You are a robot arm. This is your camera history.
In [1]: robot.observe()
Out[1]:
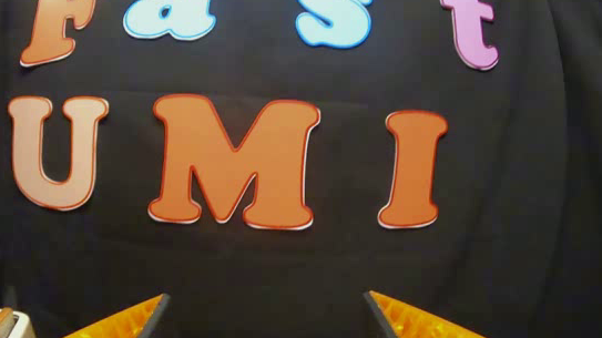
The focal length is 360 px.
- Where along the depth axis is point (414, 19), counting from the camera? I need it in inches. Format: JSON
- {"answer_in": 32.0}
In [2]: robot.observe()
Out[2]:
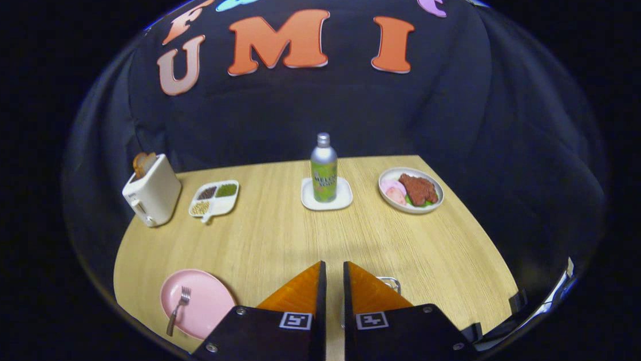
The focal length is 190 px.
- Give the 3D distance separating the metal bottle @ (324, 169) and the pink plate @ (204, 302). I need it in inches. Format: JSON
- {"answer_in": 17.1}
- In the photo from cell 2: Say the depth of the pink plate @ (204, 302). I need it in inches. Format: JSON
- {"answer_in": 9.5}
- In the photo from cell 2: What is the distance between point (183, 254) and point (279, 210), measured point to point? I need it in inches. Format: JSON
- {"answer_in": 12.0}
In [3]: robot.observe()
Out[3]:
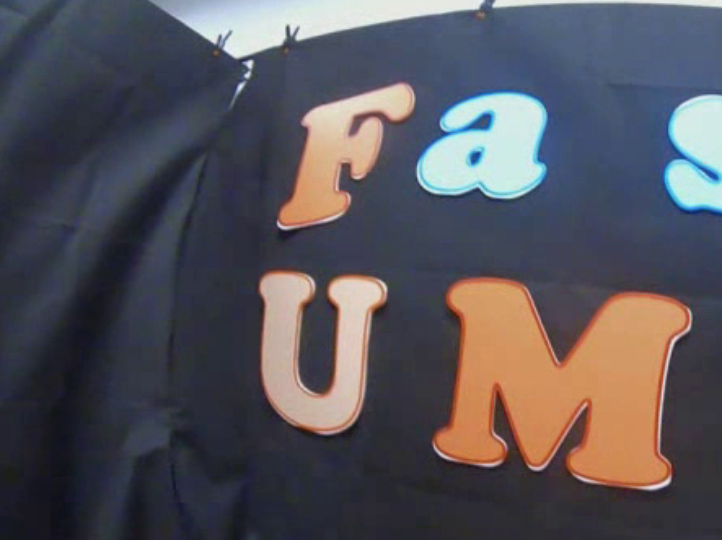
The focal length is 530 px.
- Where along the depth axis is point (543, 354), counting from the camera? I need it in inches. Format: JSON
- {"answer_in": 27.9}
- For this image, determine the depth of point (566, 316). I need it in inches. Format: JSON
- {"answer_in": 27.9}
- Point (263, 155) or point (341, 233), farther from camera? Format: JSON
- {"answer": "point (263, 155)"}
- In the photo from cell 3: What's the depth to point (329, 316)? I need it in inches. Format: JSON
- {"answer_in": 37.0}
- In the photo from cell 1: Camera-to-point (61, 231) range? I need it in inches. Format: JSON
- {"answer_in": 28.7}
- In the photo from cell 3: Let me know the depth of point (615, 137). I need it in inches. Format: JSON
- {"answer_in": 29.3}
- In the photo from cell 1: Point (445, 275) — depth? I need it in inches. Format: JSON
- {"answer_in": 32.9}
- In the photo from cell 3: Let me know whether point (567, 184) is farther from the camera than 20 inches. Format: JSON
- {"answer": true}
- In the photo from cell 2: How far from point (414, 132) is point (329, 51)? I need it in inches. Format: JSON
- {"answer_in": 19.6}
